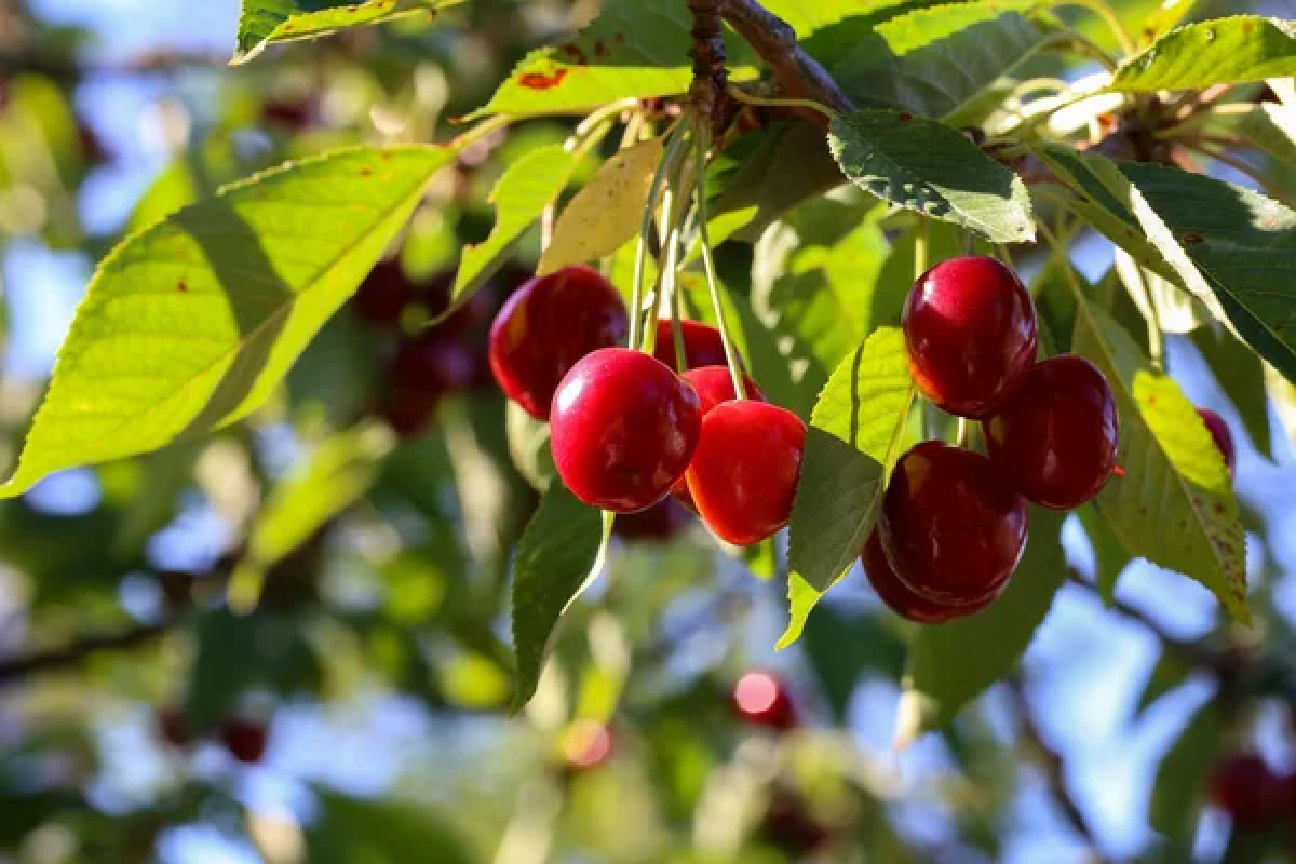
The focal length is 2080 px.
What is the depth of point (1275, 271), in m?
0.253
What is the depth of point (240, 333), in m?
0.313
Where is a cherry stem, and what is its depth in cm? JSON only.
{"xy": [711, 266], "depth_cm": 28.0}
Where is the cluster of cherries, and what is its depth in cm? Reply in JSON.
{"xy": [1022, 441], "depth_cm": 27.5}
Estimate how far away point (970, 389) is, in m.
0.266
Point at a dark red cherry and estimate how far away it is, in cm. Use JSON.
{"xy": [968, 333], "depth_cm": 26.2}
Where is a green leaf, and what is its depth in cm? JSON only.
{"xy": [1165, 471], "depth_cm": 30.2}
